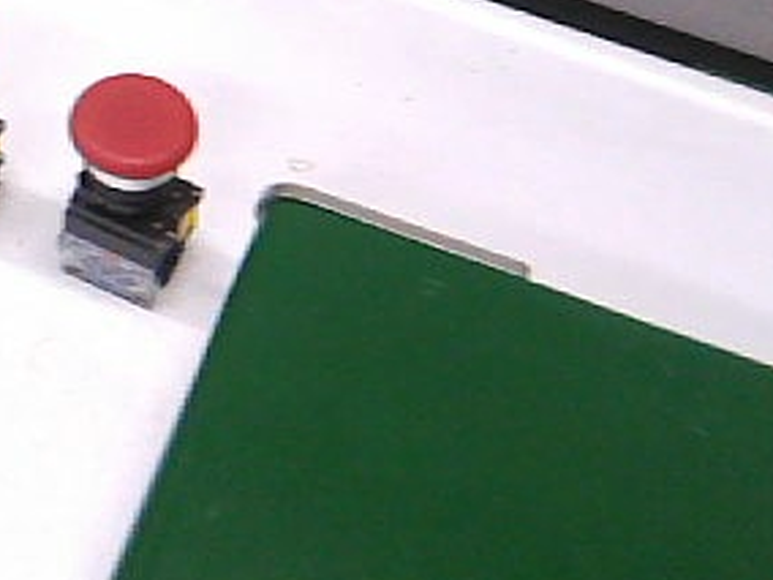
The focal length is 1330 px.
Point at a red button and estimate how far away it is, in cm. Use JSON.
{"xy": [134, 123], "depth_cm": 39.1}
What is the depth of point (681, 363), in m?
0.373
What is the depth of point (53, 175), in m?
0.467
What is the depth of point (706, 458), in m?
0.357
